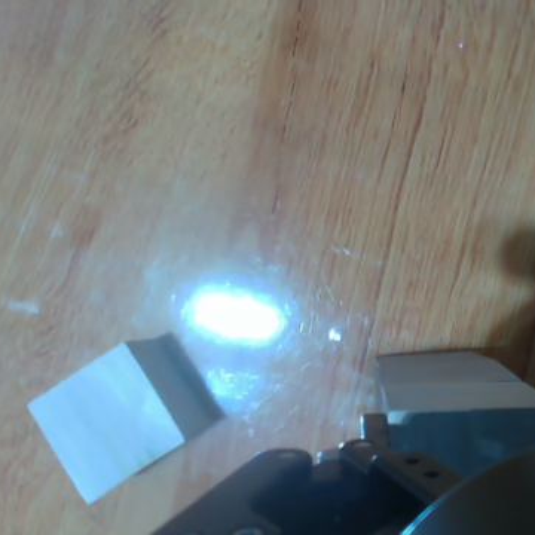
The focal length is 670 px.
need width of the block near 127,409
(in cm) 5.0 cm wide.
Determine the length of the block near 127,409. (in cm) Roughly 7.4 cm at its longest.
